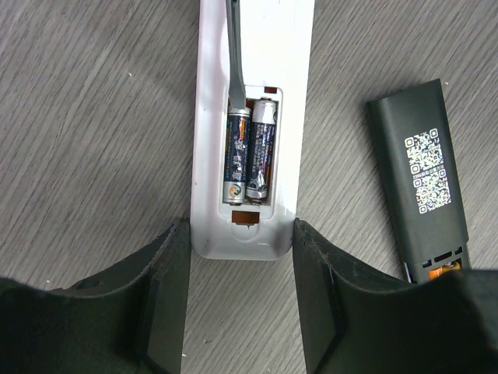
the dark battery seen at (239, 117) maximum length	4.1 cm
